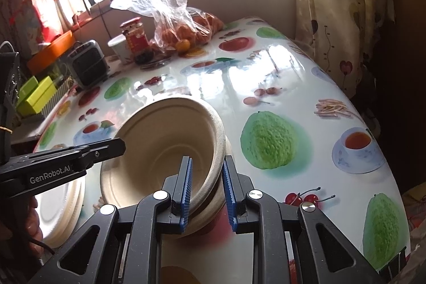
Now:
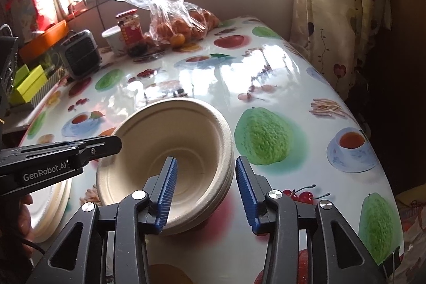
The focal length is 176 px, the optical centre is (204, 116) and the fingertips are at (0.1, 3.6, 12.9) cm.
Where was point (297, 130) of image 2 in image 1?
[303, 132]
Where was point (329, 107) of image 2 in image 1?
[335, 107]
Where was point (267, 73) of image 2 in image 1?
[272, 75]
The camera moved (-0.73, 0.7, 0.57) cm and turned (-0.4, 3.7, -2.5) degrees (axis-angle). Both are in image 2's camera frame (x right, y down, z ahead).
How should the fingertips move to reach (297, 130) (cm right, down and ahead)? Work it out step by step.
Same point in image 1: (303, 132)
Lens distortion: too large to triangulate
Depth ≈ 20.2 cm
Right of the camera ≈ 12.0 cm
Down from the camera ≈ 1.8 cm
From the fingertips = (right, down, depth) − fingertips = (12.0, 1.8, 20.2) − (0.1, 3.6, 12.9) = (11.9, -1.8, 7.3) cm
Between the fingers? no
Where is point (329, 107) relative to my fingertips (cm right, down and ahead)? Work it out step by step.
Same point in image 1: (335, 107)
Lens distortion: too large to triangulate
Depth ≈ 21.2 cm
Right of the camera ≈ 18.6 cm
Down from the camera ≈ -1.2 cm
From the fingertips = (right, down, depth) − fingertips = (18.6, -1.2, 21.2) − (0.1, 3.6, 12.9) = (18.5, -4.8, 8.3) cm
Between the fingers? no
